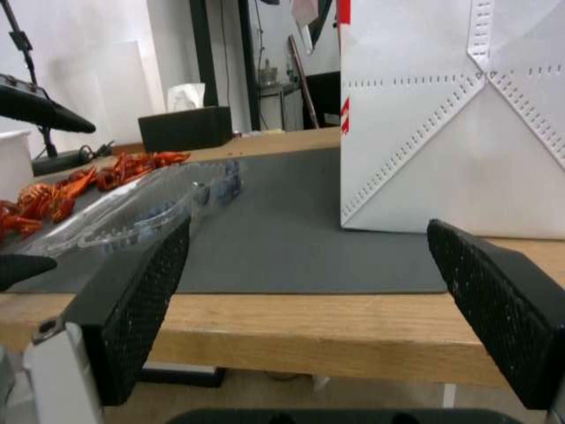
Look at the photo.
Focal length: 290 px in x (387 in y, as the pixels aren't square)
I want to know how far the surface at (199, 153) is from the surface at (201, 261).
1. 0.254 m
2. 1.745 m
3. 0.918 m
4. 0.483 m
4. 0.483 m
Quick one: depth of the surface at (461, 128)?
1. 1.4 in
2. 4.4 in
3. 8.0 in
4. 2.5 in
3. 8.0 in
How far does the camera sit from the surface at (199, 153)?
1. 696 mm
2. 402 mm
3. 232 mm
1. 696 mm
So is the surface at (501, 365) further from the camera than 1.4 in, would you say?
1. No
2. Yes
2. Yes
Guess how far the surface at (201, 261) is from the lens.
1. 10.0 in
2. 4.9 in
1. 10.0 in
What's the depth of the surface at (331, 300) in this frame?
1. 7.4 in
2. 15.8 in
1. 7.4 in
